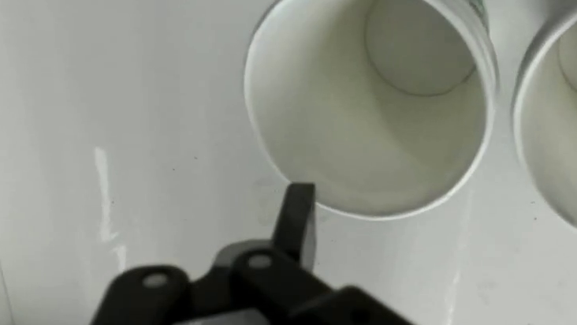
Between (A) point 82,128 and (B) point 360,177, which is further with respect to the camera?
(A) point 82,128

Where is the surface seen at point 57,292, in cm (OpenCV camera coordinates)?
(-19.6, 11.2, 53.1)

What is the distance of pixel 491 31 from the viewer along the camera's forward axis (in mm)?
297

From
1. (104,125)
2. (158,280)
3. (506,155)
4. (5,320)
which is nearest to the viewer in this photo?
(158,280)

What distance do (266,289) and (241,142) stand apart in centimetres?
28.6

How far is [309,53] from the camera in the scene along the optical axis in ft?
0.82

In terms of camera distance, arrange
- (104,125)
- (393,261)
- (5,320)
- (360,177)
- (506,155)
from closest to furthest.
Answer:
(360,177), (506,155), (393,261), (104,125), (5,320)

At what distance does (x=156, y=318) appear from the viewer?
101 mm

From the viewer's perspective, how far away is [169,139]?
0.41 metres

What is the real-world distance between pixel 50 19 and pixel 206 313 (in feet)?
1.18

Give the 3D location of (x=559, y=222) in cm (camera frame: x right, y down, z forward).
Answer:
(15.8, 3.6, 32.3)

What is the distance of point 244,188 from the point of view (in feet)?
1.33

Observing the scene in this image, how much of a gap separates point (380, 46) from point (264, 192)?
0.13m

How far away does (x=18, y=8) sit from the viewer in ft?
1.40

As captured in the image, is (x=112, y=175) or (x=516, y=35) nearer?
(x=516, y=35)

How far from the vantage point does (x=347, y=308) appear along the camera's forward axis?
3.68 inches

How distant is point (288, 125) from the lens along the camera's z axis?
0.23m

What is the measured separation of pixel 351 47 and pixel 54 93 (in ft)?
0.80

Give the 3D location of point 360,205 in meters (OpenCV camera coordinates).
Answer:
(0.027, 0.016, 0.215)

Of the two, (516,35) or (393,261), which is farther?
(393,261)

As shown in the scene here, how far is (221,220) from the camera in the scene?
42.4 cm

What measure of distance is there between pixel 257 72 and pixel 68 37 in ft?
0.83

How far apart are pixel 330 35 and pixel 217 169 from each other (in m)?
0.17
